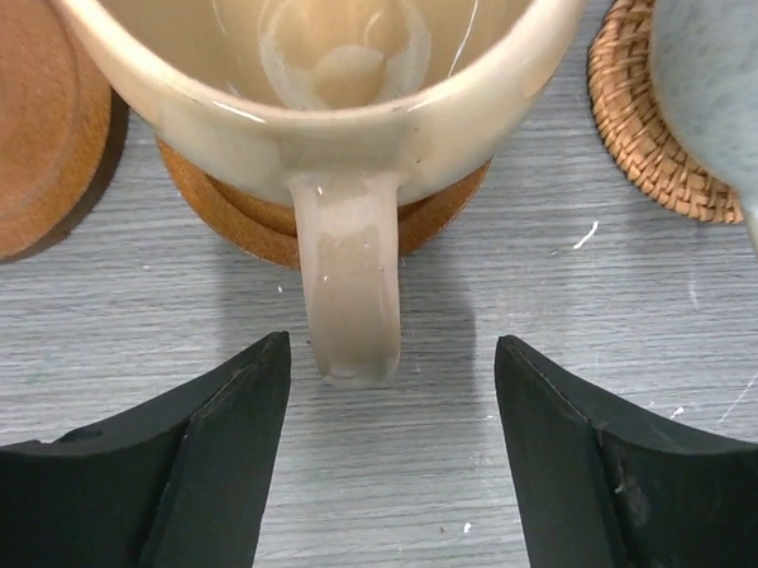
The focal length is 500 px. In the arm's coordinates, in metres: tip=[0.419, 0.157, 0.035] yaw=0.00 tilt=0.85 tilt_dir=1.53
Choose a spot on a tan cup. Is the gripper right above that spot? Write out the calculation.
Tan cup: pixel (316, 53)
Going straight down, the gripper lands at: (390, 346)
Gap right in the picture ≈ -0.023 m
Gap up in the picture ≈ 0.092 m
Picture right, in the arm's axes = (cos(yaw), sin(yaw)) = (cos(0.00), sin(0.00)) = (1.000, 0.000)
Picture up, in the arm's axes = (-sin(yaw), cos(yaw)) = (0.000, 1.000)
Move = gap right · picture right + gap up · picture up = -0.023 · (1.000, 0.000) + 0.092 · (0.000, 1.000) = (-0.023, 0.092) m
New position = tip + move = (0.419, 0.157) + (-0.023, 0.092) = (0.396, 0.249) m
Length of the move = √((-0.023)² + 0.092²) = 0.095 m
Lined up (within 0.02 m)? 0.095 ≥ 0.02, so no
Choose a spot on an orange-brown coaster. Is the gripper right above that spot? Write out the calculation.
Orange-brown coaster: pixel (253, 224)
Going straight down, the gripper lands at: (390, 346)
Gap right in the picture ≈ -0.043 m
Gap up in the picture ≈ 0.038 m
Picture right, in the arm's axes = (cos(yaw), sin(yaw)) = (cos(0.00), sin(0.00)) = (1.000, 0.000)
Picture up, in the arm's axes = (-sin(yaw), cos(yaw)) = (0.000, 1.000)
Move = gap right · picture right + gap up · picture up = -0.043 · (1.000, 0.000) + 0.038 · (0.000, 1.000) = (-0.043, 0.038) m
New position = tip + move = (0.419, 0.157) + (-0.043, 0.038) = (0.376, 0.195) m
Length of the move = √((-0.043)² + 0.038²) = 0.057 m
Lined up (within 0.02 m)? 0.057 ≥ 0.02, so no
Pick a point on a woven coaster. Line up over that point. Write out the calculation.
Woven coaster: pixel (646, 142)
Going straight down, the gripper lands at: (390, 346)
Gap right in the picture ≈ 0.085 m
Gap up in the picture ≈ 0.065 m
Picture right, in the arm's axes = (cos(yaw), sin(yaw)) = (cos(0.00), sin(0.00)) = (1.000, 0.000)
Picture up, in the arm's axes = (-sin(yaw), cos(yaw)) = (0.000, 1.000)
Move = gap right · picture right + gap up · picture up = 0.085 · (1.000, 0.000) + 0.065 · (0.000, 1.000) = (0.085, 0.065) m
New position = tip + move = (0.419, 0.157) + (0.085, 0.065) = (0.504, 0.222) m
Length of the move = √(0.085² + 0.065²) = 0.107 m
Lined up before moving (within 0.02 m)? 0.107 ≥ 0.02, so no
